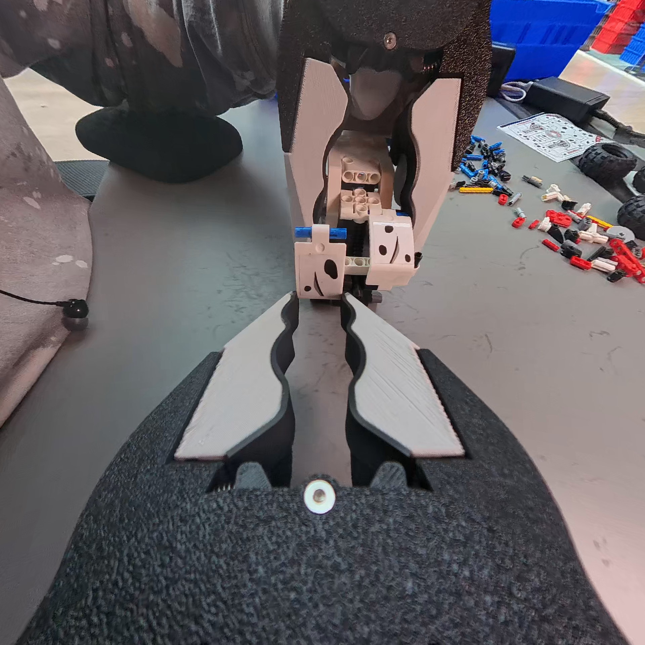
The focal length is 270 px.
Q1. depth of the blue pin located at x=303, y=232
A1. About 128 millimetres.

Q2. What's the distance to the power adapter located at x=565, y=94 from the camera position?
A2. About 429 millimetres.

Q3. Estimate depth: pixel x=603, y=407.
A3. About 183 millimetres.

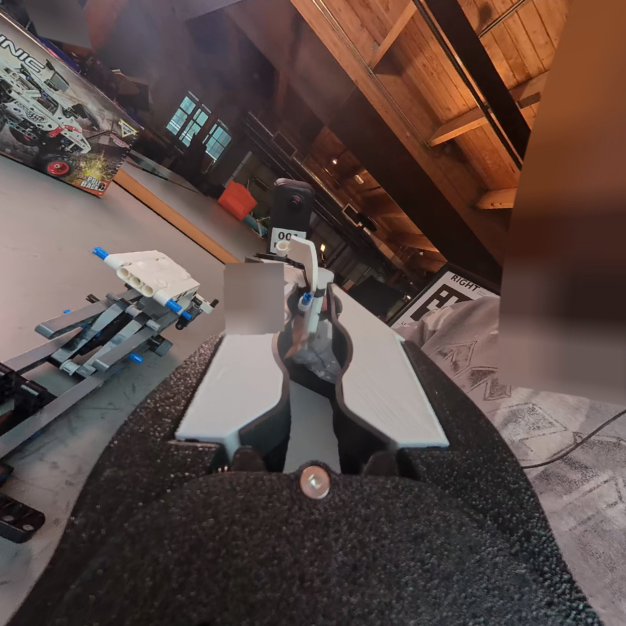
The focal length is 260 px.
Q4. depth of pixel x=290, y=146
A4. About 4986 millimetres.

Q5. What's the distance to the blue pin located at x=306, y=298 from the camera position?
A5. About 162 millimetres.

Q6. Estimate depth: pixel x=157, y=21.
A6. About 3237 millimetres.

